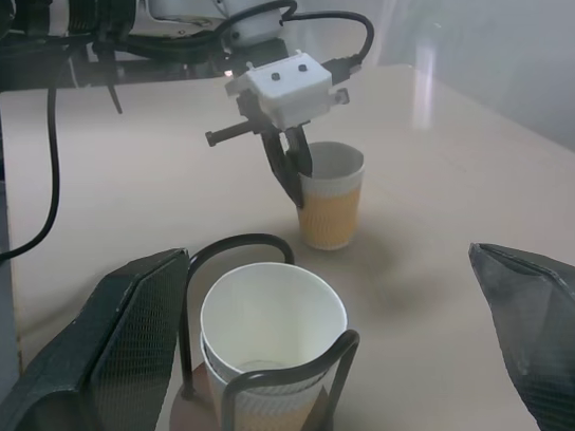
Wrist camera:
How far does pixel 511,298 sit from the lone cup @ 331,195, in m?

Looks like 0.285 m.

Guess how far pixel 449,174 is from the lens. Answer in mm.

It's about 570 mm away.

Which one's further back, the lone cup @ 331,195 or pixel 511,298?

Looks like the lone cup @ 331,195.

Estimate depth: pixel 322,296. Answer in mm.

Estimated at 222 mm.

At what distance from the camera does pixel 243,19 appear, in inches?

The depth is 11.9 in.

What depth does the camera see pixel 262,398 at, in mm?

It's 194 mm away.

